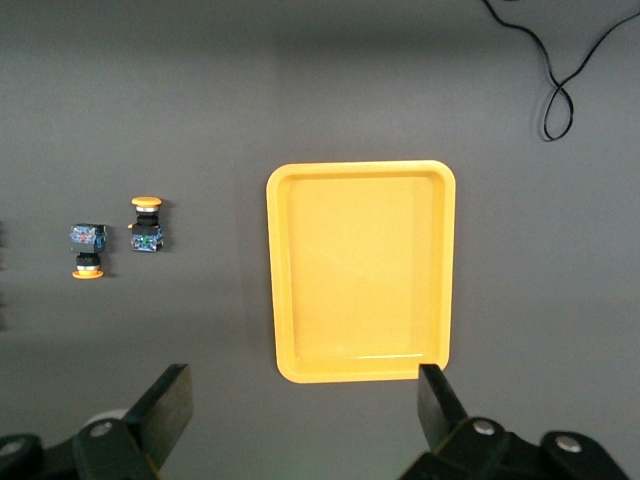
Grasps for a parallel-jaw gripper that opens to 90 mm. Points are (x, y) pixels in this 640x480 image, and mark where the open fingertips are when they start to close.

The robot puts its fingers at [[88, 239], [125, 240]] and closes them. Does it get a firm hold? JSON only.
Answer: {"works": false, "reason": "finger_hits_object"}

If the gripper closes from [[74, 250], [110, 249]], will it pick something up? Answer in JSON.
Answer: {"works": true}

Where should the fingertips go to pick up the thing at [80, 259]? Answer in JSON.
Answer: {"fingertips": [[83, 219], [109, 274]]}

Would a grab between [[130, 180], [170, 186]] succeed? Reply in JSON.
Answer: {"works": false, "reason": "misses"}

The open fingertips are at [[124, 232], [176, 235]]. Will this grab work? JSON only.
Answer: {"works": true}

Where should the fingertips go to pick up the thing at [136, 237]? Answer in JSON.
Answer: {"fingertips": [[130, 221], [169, 225]]}

